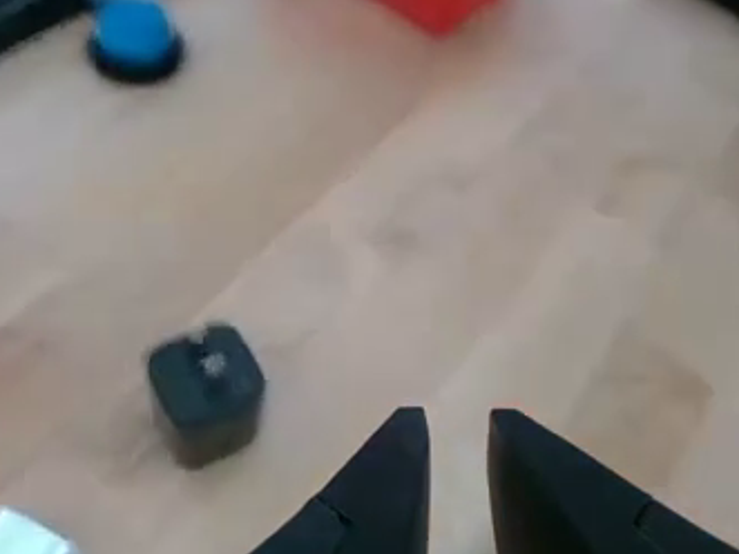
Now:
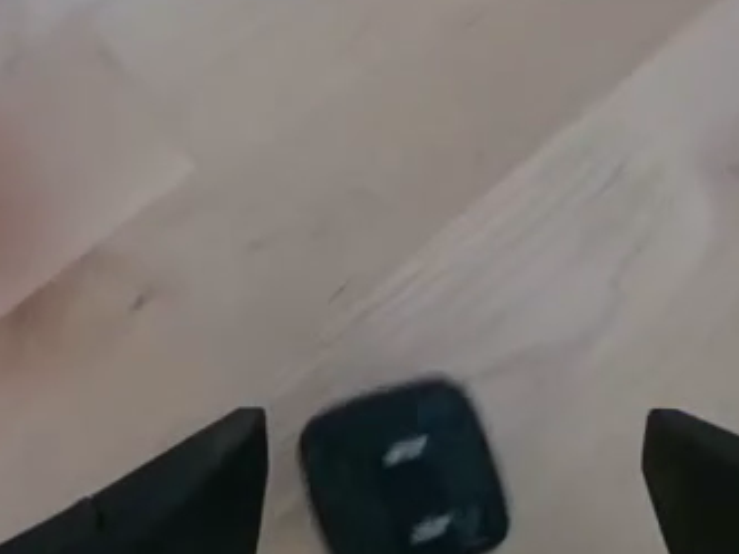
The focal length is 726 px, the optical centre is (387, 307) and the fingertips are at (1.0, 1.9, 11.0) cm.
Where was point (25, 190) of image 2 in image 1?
out of view
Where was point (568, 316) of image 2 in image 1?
[301, 319]
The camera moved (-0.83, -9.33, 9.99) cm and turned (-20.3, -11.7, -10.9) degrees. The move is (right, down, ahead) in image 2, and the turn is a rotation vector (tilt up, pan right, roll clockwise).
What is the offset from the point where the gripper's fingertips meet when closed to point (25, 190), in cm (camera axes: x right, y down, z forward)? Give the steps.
Match in image 1: out of view, so can't triangulate
Depth ≈ 15.5 cm
Right of the camera = (x - centre x) × depth / focal length = (25 - 387) × 15.5 / 726 = -7.7 cm
Down from the camera = (y - centre y) × depth / focal length = (190 - 307) × 15.5 / 726 = -2.5 cm
From the fingertips = (right, down, depth) - fingertips = (-7.7, -2.5, 15.5) - (1.0, 1.9, 11.0) = (-8.7, -4.4, 4.5) cm
Would closing now pinch that exact spot? no
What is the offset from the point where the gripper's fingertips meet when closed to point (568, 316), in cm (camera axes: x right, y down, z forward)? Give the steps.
Match in image 1: (301, 319)
Lens distortion: small
Corrected for the turn = (301, 319) rotated by (20.3, 11.7, 10.9) degrees = (475, 50)
Parallax in y = 50 - 316 = -266 px
Pixels from centre = 50 - 307 = -257 px
Depth = (focal length × move down - pixels from centre × move ahead) / parallax = (726 × (-9.33) - (-257) × 9.99) / (-266) = (-6773.58 - (-2567.43)) / (-266) = -4206.15 / (-266) = 15.8 cm
Right of the camera = (x - centre x) × depth / focal length = (568 - 387) × 15.8 / 726 = 3.9 cm
Down from the camera = (y - centre y) × depth / focal length = (316 - 307) × 15.8 / 726 = 0.2 cm
From the fingertips = (right, down, depth) - fingertips = (3.9, 0.2, 15.8) - (1.0, 1.9, 11.0) = (2.9, -1.7, 4.8) cm
Would closing now pinch that exact spot? no
